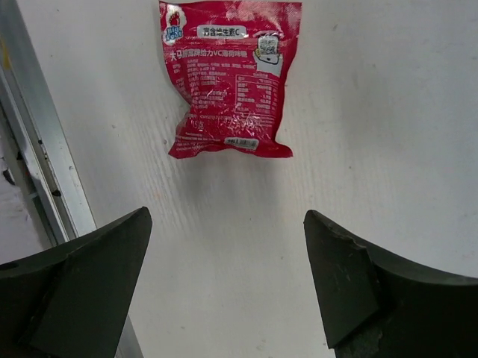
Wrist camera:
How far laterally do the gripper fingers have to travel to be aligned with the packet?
0.1 centimeters right
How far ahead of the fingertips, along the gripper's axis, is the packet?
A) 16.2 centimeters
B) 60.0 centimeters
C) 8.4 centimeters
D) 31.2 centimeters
C
